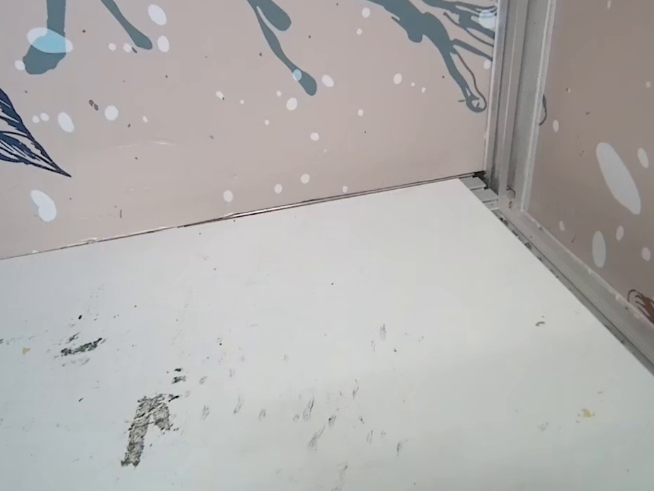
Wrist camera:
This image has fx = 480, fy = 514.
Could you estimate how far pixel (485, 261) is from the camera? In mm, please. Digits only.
361
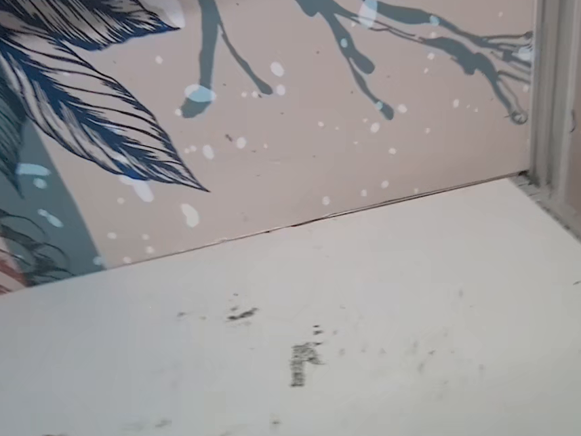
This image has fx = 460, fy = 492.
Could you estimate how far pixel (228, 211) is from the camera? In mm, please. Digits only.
600
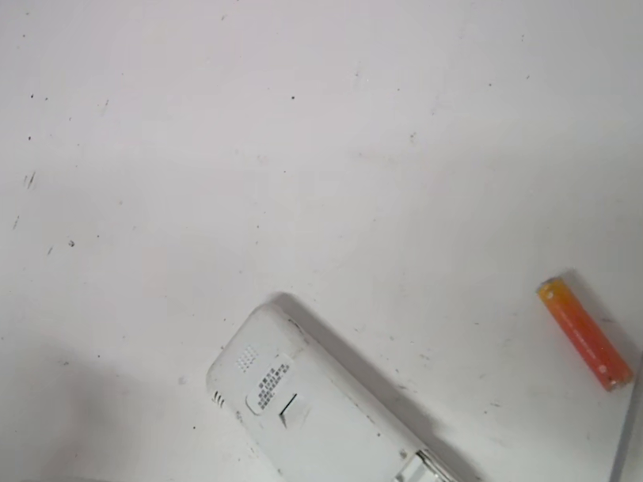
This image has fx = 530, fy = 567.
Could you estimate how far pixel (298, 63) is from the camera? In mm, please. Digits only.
339
